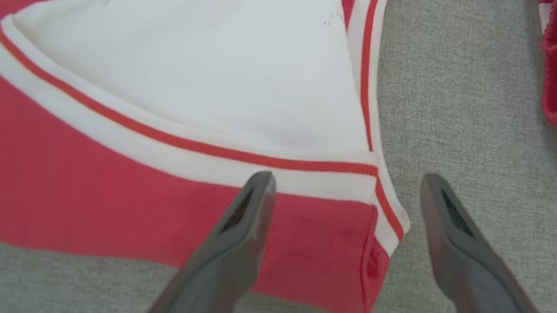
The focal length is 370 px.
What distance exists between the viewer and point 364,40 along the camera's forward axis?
0.486ft

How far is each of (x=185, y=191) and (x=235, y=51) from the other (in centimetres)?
5.6

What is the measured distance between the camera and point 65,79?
146mm

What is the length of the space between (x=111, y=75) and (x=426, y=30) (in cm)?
13.6

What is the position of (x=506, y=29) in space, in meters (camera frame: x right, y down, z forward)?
(0.113, -0.064, 0.165)

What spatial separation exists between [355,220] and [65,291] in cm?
10.7

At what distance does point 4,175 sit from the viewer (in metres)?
0.149

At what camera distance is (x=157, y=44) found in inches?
5.92

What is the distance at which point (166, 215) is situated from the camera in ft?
0.468

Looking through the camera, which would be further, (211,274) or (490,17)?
(490,17)

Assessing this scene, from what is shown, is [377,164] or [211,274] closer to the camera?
[211,274]

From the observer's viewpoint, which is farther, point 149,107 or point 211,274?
point 149,107

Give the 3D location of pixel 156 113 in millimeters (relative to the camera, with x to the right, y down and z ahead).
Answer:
(-44, -16, 147)

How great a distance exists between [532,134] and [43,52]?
0.204 metres

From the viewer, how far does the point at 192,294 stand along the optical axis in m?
0.072

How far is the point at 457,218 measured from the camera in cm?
8.6

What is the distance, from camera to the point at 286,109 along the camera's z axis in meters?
0.141

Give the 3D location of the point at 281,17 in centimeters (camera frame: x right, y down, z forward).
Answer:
(0.1, -5.6, 14.8)

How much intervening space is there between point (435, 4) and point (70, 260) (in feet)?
0.620

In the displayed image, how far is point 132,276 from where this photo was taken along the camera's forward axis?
149mm

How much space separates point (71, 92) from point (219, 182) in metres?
0.062
